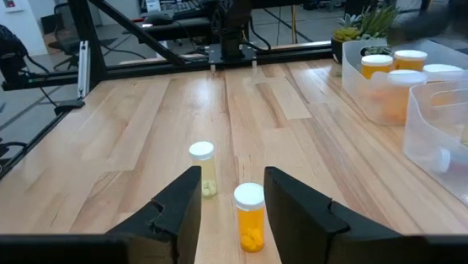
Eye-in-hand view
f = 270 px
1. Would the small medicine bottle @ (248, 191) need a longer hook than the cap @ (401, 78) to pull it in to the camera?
no
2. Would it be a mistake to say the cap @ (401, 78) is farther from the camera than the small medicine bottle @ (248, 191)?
no
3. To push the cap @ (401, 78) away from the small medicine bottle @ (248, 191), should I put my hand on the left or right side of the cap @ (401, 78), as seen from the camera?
left
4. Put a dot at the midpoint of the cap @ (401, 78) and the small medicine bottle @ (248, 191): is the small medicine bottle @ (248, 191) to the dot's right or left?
left
